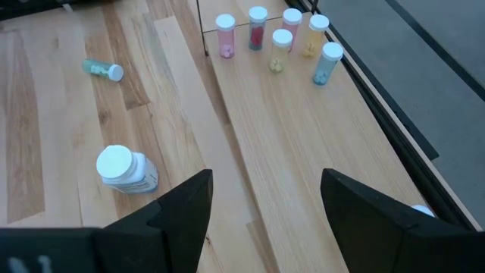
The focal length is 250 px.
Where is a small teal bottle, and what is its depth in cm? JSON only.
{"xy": [332, 50], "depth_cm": 31.6}
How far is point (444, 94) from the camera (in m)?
1.42
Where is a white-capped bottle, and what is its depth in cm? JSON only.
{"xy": [126, 170], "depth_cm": 26.9}
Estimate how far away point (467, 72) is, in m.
1.50
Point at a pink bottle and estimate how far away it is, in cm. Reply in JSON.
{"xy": [224, 21], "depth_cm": 33.7}
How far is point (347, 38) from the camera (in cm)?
160.7
